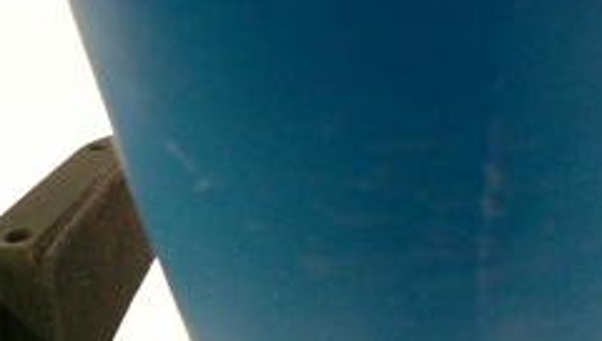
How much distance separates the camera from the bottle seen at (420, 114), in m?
About 0.025 metres from the camera.
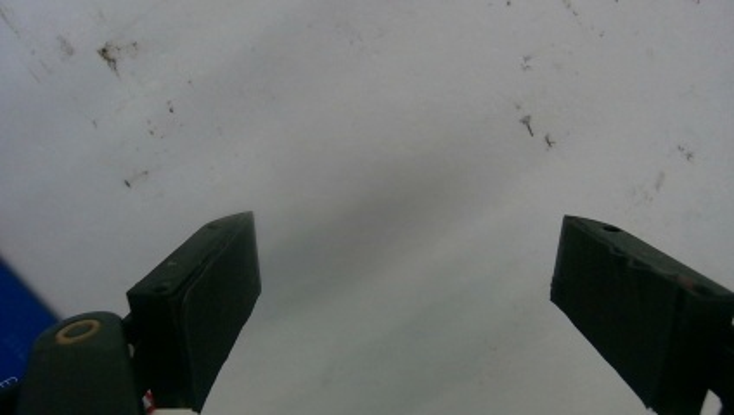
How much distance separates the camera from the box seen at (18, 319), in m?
About 0.138 metres from the camera.
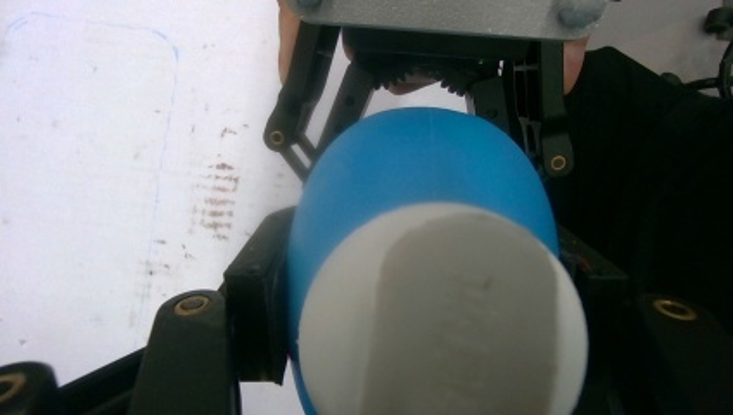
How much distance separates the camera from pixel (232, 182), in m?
About 0.355 metres from the camera.
